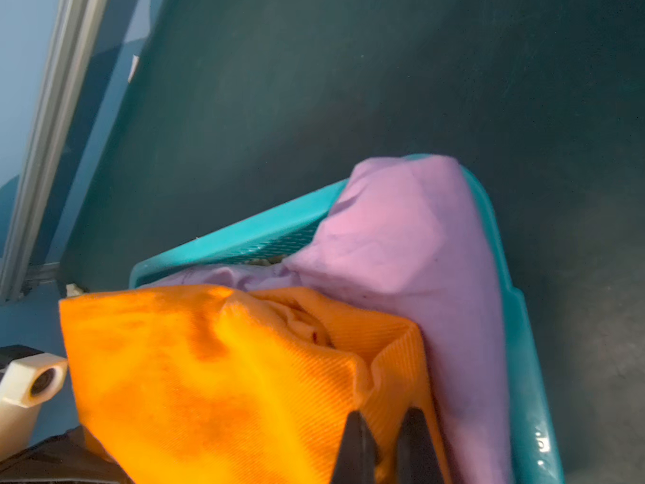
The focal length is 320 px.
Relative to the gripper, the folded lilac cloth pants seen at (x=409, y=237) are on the right.
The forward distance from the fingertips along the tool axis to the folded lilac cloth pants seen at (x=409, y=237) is 1.9 inches.
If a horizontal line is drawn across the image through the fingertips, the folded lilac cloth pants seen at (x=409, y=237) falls above it.
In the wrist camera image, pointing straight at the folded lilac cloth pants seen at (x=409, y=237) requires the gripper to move up.
